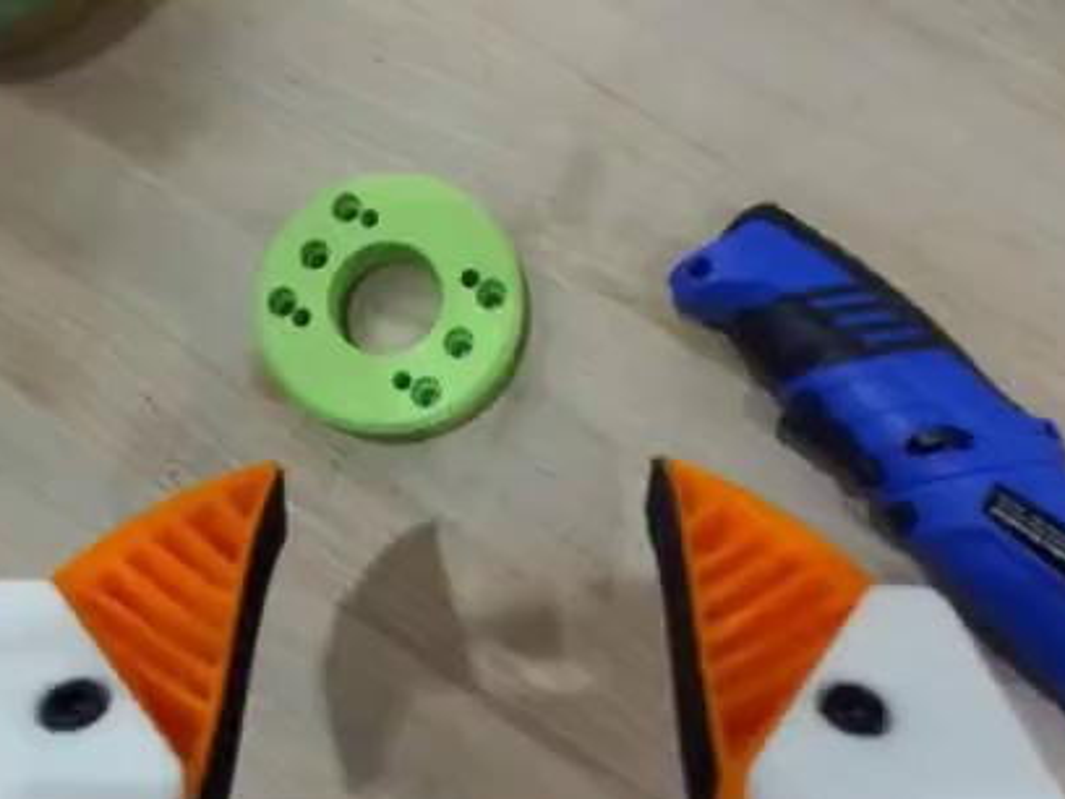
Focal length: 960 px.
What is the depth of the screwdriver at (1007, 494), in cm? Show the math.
Actual span ≈ 5.2 cm
Edges: (927, 573), (1064, 440)
Span in the image = √((1064 − 927)² + (573 − 440)²) = 191 px
Distance = focal length × actual span / span in the image = 960 × 5.2 / 191 = 26.1 cm
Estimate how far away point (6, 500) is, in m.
0.335
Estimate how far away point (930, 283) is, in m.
0.317
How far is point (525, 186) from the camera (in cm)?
33.6
